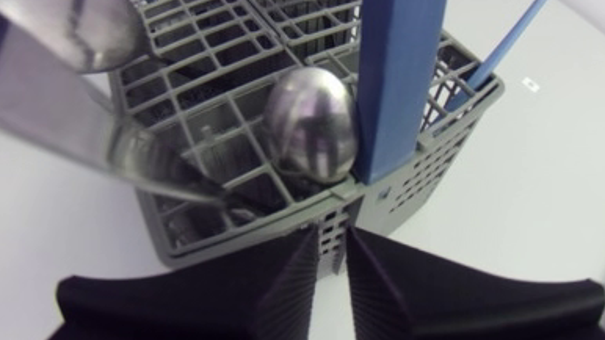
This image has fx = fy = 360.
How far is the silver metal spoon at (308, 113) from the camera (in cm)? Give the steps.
Physical span ≈ 3.3 cm
Opposite edges: (304, 68), (316, 182)
Span in the image = √((316 − 304)² + (182 − 68)²) = 115 px
Distance from the camera = focal length × physical span ÷ span in the image = 360 × 3.3 ÷ 115 = 10.3 cm
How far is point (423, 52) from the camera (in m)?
0.09
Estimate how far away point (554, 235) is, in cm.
22.9
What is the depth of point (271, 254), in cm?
7.3
